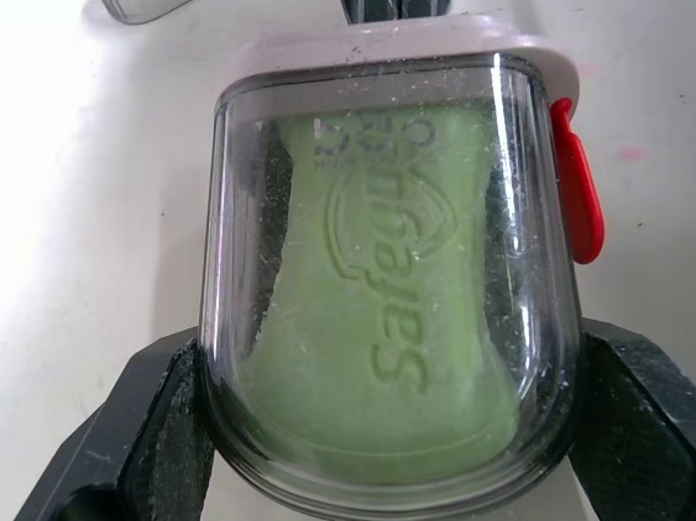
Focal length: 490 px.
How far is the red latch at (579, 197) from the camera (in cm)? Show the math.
Physical size ≈ 3.1 cm
Endpoints: (561, 99), (592, 260)
Size in the image = √((592 − 561)² + (260 − 99)²) = 164 px
Depth = focal length × physical size ÷ size in the image = 490 × 3.1 ÷ 164 = 9.3 cm
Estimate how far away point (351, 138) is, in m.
0.08
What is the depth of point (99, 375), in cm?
12.9
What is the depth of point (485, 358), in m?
0.07
